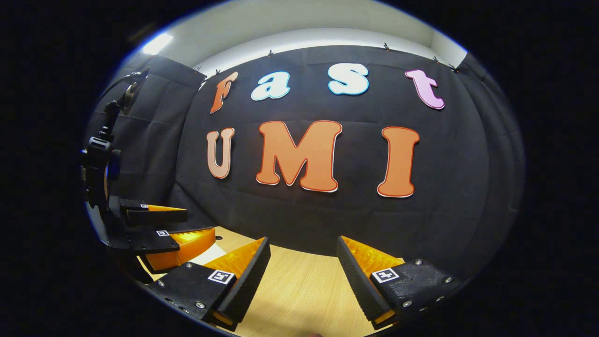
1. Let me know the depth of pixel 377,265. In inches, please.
3.2
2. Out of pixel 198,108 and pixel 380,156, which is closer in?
pixel 380,156
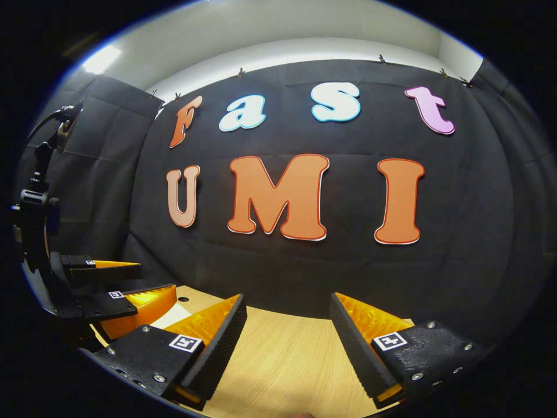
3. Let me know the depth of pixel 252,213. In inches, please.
26.0
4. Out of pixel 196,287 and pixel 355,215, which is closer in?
pixel 355,215
